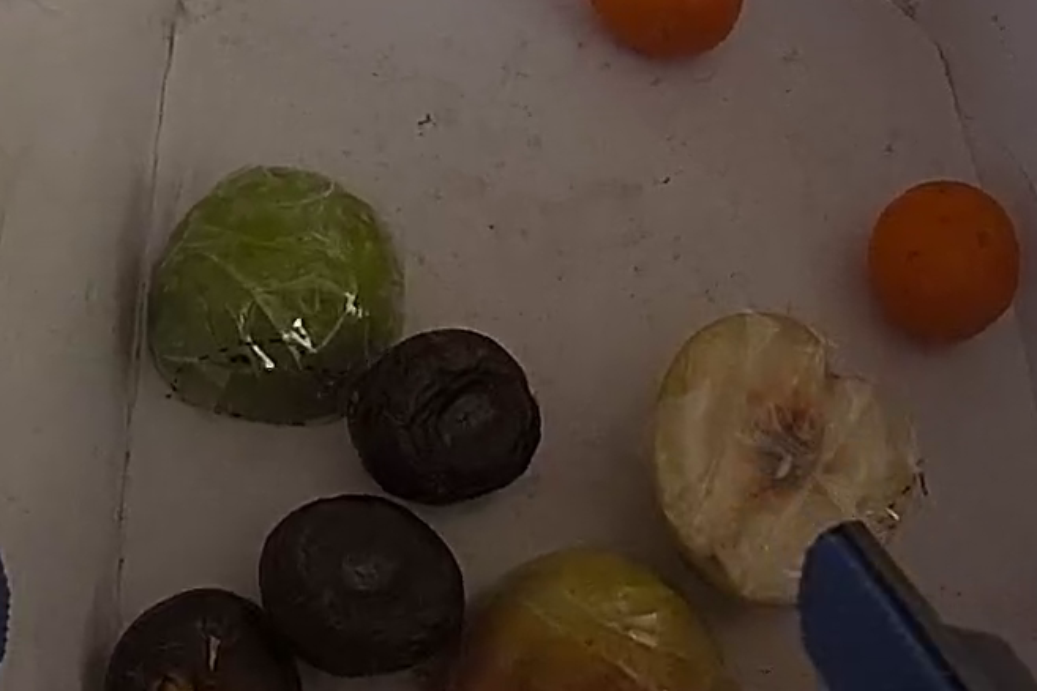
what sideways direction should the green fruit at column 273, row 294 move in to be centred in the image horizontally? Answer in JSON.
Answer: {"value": "right"}
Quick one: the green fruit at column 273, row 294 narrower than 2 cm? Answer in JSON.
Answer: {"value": false}
